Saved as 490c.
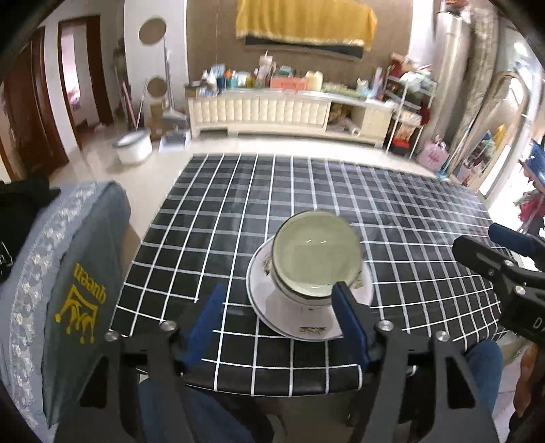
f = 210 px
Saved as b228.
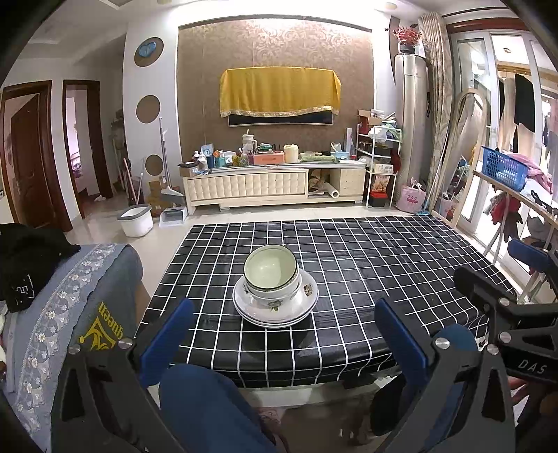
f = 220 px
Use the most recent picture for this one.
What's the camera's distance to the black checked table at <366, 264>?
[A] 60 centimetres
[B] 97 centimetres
[A]
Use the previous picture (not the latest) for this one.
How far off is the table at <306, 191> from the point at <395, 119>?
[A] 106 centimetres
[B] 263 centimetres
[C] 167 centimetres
[C]
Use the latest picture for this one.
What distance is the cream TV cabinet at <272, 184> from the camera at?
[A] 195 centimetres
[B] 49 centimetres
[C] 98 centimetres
[A]
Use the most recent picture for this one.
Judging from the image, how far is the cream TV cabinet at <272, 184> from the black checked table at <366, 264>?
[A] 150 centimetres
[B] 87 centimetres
[A]
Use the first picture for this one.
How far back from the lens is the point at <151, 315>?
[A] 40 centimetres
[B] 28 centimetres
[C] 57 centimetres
[B]
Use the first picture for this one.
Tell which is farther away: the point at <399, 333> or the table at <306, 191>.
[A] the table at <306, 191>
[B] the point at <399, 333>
[A]
